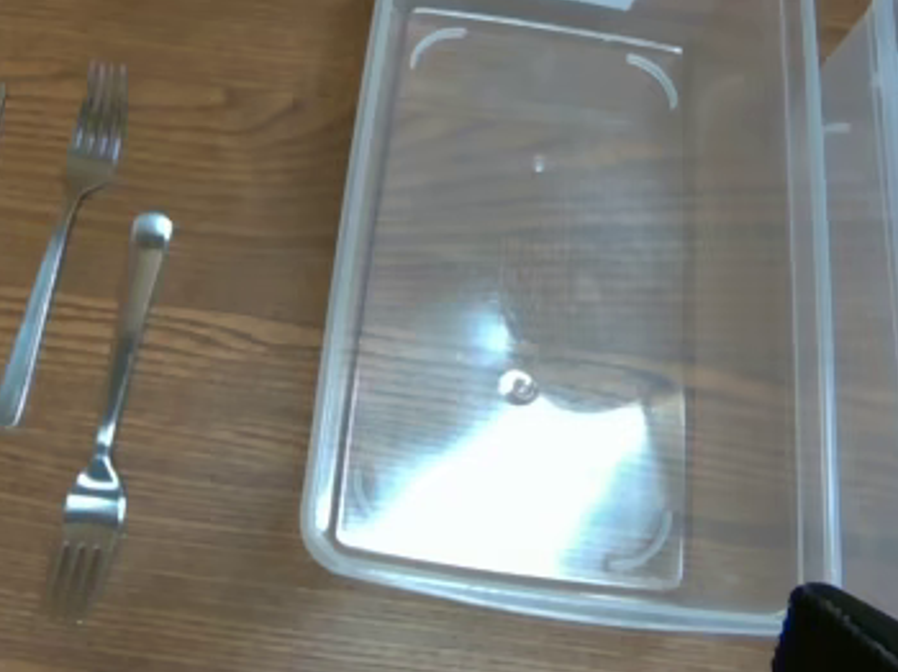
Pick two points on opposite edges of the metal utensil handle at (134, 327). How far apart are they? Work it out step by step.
Physical size ≈ 10.5 cm
Opposite edges: (117, 430), (154, 215)
Size in pixels = √((154 − 117)² + (430 − 215)²) = 218 px
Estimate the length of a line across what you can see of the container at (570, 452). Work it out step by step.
Physical size ≈ 18.7 cm
Opposite edges: (345, 208), (825, 273)
Size in pixels = √((825 − 345)² + (273 − 208)²) = 484 px
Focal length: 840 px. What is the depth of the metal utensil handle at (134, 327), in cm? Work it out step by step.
Depth = focal length × physical size / size in pixels = 840 × 10.5 / 218 = 40.5 cm
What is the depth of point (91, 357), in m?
0.383
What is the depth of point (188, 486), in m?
0.367
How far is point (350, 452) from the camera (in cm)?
37.8
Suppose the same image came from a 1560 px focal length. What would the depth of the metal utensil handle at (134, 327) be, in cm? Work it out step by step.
Depth = focal length × physical size / size in pixels = 1560 × 10.5 / 218 = 75.1 cm
